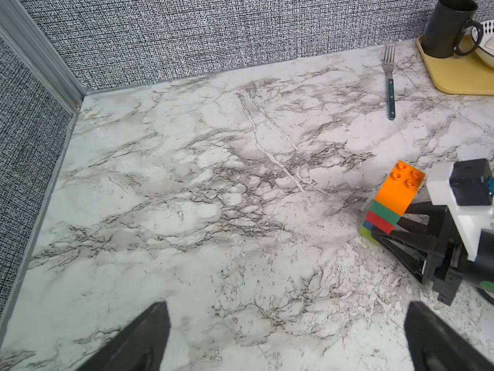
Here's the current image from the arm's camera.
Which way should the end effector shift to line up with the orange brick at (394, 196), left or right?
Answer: right
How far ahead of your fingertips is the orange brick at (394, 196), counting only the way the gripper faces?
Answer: 15.5 centimetres
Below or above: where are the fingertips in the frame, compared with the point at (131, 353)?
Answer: above
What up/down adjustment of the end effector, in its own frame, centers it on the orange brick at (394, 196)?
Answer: 4.6 centimetres down
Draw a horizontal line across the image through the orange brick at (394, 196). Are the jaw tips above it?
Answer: no
